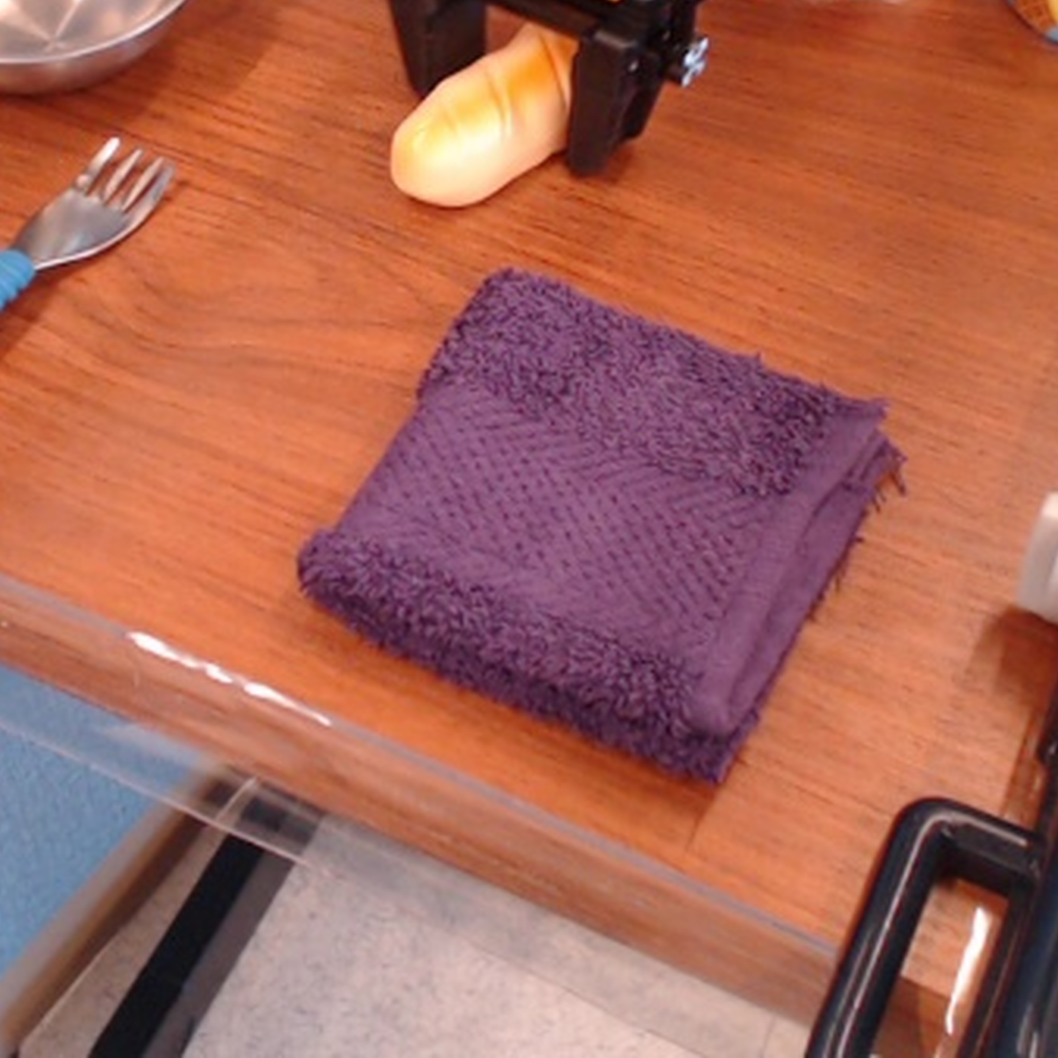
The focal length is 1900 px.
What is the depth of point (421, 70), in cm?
53.1
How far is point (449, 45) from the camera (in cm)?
53.6
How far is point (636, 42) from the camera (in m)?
0.477
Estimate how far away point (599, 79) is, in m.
0.485
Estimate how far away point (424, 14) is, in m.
0.518
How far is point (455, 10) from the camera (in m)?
0.530
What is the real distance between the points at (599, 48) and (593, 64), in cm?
0.6
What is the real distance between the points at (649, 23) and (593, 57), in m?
0.017
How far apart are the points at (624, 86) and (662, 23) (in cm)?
1.9
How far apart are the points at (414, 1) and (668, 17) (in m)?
0.076
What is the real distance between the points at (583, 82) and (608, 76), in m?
0.009
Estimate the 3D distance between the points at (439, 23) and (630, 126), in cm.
6.0
